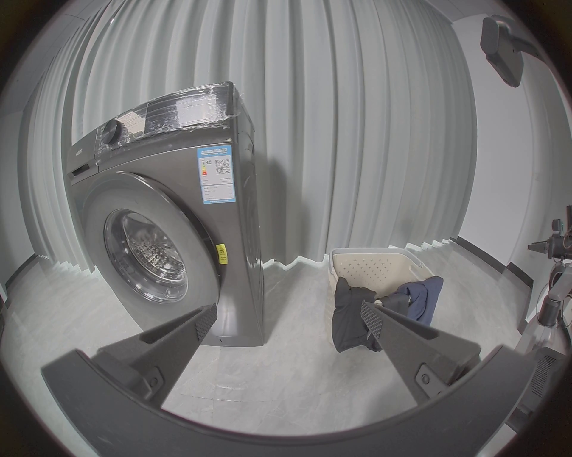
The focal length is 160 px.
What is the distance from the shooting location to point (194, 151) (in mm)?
245

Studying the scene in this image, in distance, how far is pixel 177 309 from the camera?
36.2 cm

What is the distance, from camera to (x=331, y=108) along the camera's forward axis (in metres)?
0.67

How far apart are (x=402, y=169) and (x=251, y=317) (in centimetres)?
120.0

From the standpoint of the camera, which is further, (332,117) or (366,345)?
(332,117)

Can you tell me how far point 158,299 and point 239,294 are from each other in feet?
0.88

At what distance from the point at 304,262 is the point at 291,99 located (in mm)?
1005

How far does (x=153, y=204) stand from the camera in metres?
0.24

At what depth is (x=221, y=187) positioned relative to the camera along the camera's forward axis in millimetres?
280

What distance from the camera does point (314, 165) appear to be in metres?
0.84

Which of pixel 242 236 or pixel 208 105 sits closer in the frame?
pixel 208 105

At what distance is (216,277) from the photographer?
301mm

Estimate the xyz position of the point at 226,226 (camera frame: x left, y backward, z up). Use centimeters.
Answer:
(12.2, -31.3, 0.4)

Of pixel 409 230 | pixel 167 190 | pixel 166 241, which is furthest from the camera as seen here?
pixel 409 230

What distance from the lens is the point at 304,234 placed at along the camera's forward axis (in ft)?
3.40

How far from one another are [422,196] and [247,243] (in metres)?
1.44

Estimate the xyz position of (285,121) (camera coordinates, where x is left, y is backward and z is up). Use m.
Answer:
(-0.002, -0.688, 0.537)

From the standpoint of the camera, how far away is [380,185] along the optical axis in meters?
0.89

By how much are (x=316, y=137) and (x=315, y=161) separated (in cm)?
13.6

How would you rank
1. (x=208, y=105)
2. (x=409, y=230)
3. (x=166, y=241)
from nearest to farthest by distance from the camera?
(x=208, y=105)
(x=166, y=241)
(x=409, y=230)

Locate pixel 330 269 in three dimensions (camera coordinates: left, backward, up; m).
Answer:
(-0.154, -0.505, -0.140)

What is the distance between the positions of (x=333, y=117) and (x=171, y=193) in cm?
82.4

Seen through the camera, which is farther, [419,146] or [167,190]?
[419,146]
